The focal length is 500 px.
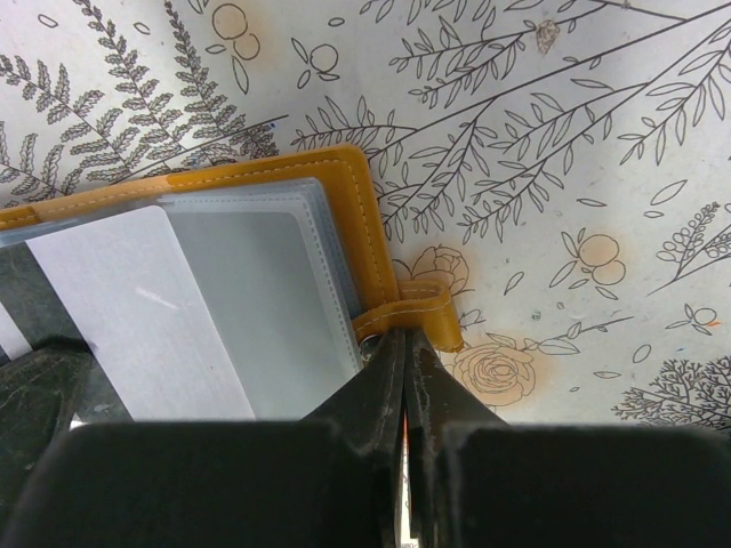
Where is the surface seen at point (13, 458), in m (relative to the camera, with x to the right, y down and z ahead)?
(-0.100, 0.053, 0.149)

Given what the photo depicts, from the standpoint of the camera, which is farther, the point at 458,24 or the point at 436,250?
the point at 436,250

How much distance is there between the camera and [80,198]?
0.499 ft

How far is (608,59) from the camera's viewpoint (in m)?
0.11

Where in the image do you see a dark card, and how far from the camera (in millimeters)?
(17, 291), 142 millimeters

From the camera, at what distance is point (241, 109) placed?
13.2cm

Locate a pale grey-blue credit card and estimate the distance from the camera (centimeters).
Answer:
(137, 308), 15.0 centimeters

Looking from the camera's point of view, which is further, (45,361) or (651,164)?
(45,361)

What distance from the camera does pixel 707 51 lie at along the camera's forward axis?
0.10 metres

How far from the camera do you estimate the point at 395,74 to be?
11.8cm

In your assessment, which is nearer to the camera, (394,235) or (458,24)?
(458,24)

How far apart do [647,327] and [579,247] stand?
1.30 inches

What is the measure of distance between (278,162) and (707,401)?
0.475ft

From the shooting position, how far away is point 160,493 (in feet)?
0.11

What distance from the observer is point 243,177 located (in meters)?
0.13

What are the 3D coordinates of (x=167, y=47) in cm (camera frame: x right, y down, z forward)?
(-4.9, -5.7, 12.9)

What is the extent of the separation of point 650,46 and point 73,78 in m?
0.14

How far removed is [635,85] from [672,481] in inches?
4.09

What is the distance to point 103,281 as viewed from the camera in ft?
0.48

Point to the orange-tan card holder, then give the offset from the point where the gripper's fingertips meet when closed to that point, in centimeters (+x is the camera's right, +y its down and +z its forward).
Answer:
[360, 217], offset (-1.4, -3.5, -1.9)
